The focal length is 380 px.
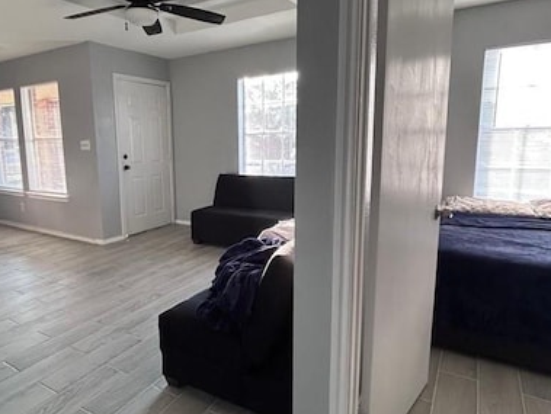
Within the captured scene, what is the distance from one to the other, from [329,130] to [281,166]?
12.1 ft

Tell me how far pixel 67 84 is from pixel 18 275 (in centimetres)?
239

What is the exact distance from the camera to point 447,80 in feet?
6.37

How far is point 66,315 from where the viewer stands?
2.65 metres

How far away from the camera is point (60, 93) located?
442 centimetres

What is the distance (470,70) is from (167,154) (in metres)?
3.84

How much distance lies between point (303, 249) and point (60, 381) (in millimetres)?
1645

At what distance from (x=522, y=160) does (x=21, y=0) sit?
4699 millimetres

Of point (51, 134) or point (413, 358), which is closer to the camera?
point (413, 358)

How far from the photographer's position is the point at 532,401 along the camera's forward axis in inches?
80.8

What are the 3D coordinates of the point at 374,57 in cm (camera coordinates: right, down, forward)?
(31, -49, 127)

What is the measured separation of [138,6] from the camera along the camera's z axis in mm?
2513

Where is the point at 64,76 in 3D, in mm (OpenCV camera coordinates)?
(-2659, -1643, 4362)

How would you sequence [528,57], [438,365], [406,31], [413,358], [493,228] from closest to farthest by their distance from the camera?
[406,31] → [413,358] → [438,365] → [493,228] → [528,57]

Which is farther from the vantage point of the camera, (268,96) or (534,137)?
(268,96)

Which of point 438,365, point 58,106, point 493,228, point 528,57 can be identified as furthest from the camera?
point 58,106

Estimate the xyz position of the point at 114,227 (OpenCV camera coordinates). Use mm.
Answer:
(-2093, 257, 4606)

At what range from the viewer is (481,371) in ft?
7.51

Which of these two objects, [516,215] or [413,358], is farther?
[516,215]

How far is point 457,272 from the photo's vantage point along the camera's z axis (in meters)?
2.37

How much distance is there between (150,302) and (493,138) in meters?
3.55

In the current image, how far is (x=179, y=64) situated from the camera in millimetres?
5210

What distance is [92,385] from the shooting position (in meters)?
1.95
